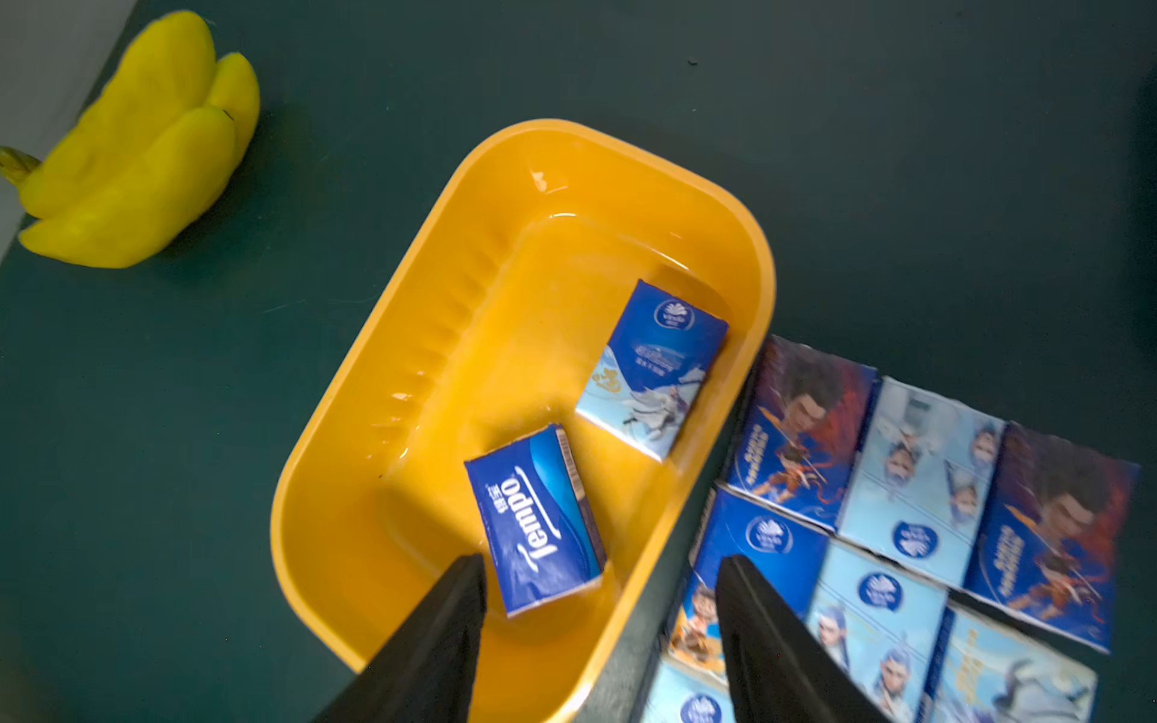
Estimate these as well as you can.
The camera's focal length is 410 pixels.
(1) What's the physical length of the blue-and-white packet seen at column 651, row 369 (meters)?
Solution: about 0.075 m
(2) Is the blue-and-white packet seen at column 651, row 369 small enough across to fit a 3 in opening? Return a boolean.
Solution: true
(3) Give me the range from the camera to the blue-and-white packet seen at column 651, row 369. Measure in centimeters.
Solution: about 20.9 cm
